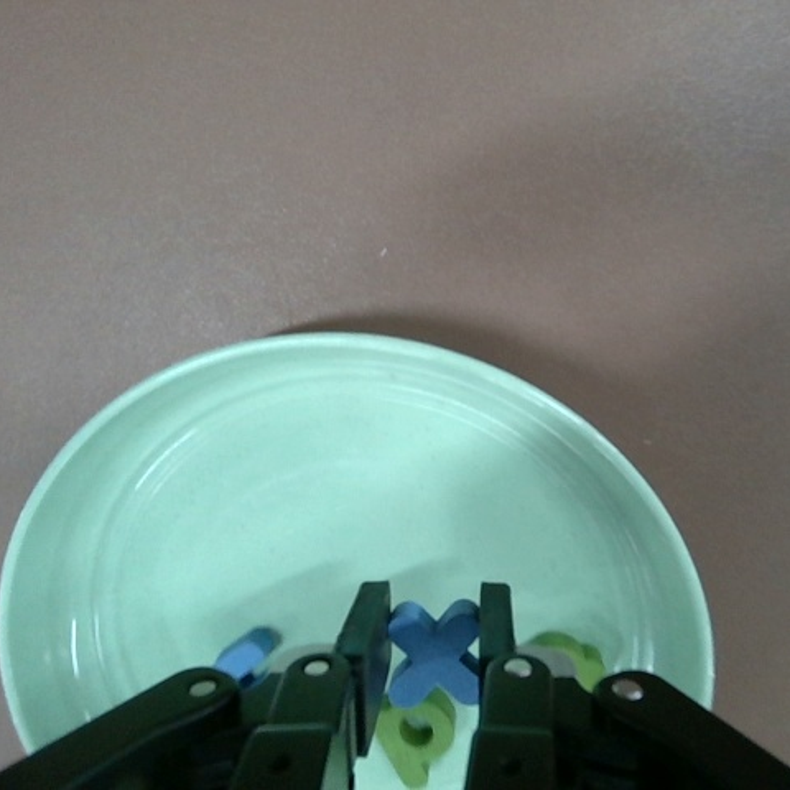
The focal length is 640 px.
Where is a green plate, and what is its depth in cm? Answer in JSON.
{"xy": [275, 473], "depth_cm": 18.7}
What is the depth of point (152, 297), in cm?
18.1
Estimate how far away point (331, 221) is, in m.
0.17
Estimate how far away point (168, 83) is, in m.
0.17
